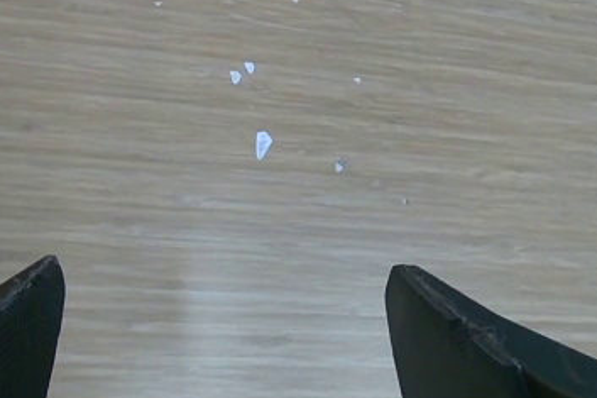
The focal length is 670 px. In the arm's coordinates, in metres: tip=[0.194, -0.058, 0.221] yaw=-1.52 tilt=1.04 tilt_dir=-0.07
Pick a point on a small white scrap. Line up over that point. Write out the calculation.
Small white scrap: at (264, 141)
Where the gripper would land: (153, 290)
Error right in the picture ≈ 0.060 m
Error up in the picture ≈ 0.083 m
Picture right, in the arm's axes = (cos(yaw), sin(yaw)) = (cos(-1.52), sin(-1.52)) = (0.051, -0.999)
Picture up, in the arm's axes = (-sin(yaw), cos(yaw)) = (0.999, 0.051)
Move = error right × picture right + error up × picture up = 0.060 × (0.051, -0.999) + 0.083 × (0.999, 0.051) = (0.086, -0.056) m
New position = tip + move = (0.194, -0.058) + (0.086, -0.056) = (0.280, -0.114) m
Length of the move = √(0.086² + (-0.056)²) = 0.103 m
Lined up before the move (within 0.02 m)? 0.103 ≥ 0.02, so no
